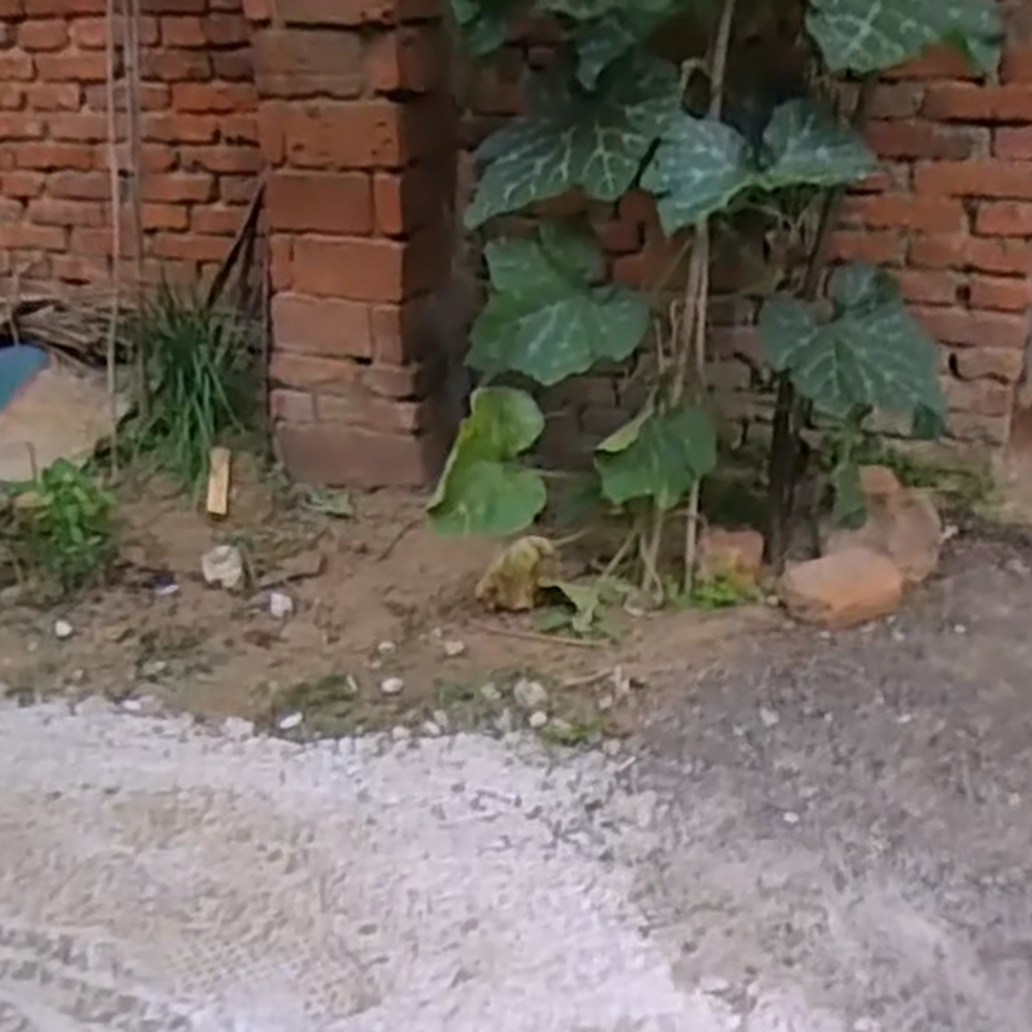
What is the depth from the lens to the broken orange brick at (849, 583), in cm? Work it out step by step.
Edge pixels: (782, 602), (899, 569)
Actual span across the line of sight ~ 19.2 cm
Span in pixels = sqrt((899 - 782)**2 + (602 - 569)**2) = 122 px
Focal length ~ 1100 px
Depth = focal length * actual span / span in pixels = 1100 * 19.2 / 122 = 173.1 cm
